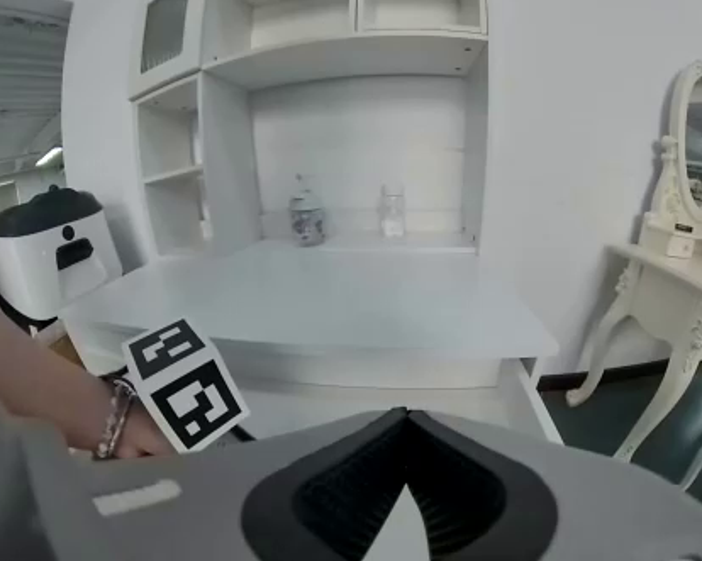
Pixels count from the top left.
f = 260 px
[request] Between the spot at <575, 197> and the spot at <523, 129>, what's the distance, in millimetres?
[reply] 294 millimetres
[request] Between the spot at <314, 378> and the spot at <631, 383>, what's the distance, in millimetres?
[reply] 1646 millimetres
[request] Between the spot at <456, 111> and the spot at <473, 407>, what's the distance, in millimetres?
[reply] 770 millimetres
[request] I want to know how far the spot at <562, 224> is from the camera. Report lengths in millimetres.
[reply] 669 millimetres
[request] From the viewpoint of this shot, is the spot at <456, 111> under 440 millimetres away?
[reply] no
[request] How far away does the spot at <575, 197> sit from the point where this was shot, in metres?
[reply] 0.623 metres
